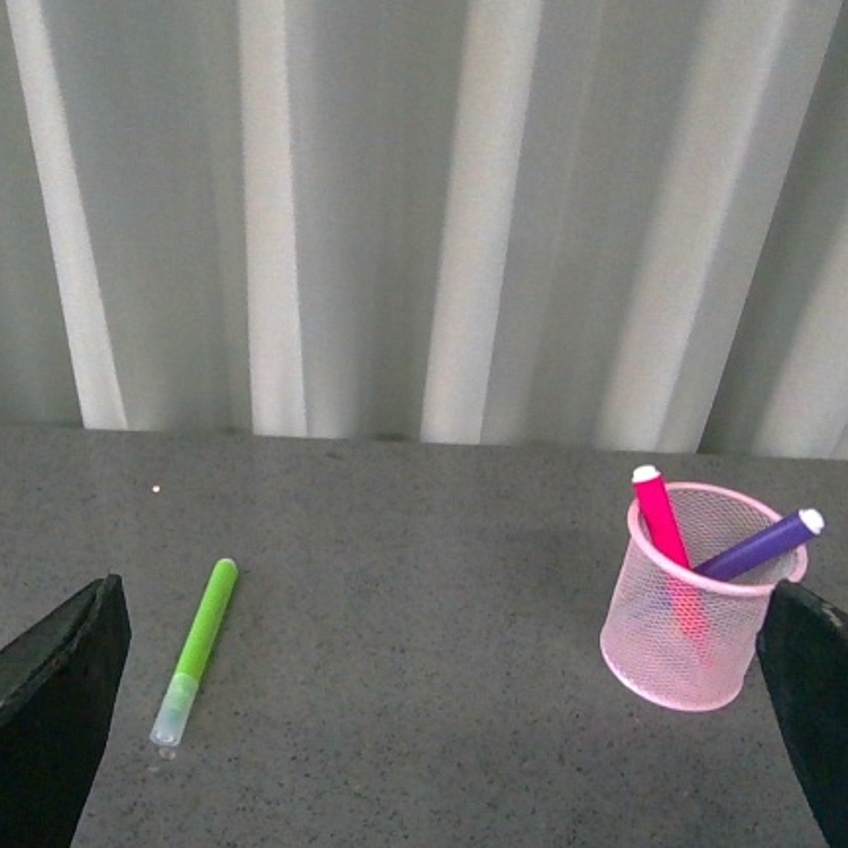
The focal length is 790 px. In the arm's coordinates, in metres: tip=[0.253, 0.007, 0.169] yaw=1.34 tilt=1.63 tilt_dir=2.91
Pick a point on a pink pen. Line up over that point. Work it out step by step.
Pink pen: at (648, 483)
Going straight down, the gripper lands: below the image
Gap right in the image ~ 0.138 m
Gap up in the image ~ 0.264 m
Image right, in the arm's axes = (cos(yaw), sin(yaw)) = (cos(1.34), sin(1.34)) = (0.229, 0.973)
Image up, in the arm's axes = (-sin(yaw), cos(yaw)) = (-0.973, 0.229)
Move = gap right * image right + gap up * image up = 0.138 * (0.229, 0.973) + 0.264 * (-0.973, 0.229) = (-0.225, 0.195) m
Target = tip + move = (0.253, 0.007) + (-0.225, 0.195) = (0.028, 0.202) m
Length of the move = sqrt((-0.225)**2 + 0.195**2) = 0.298 m
Lined up already (within 0.02 m)? 0.298 >= 0.02, so no
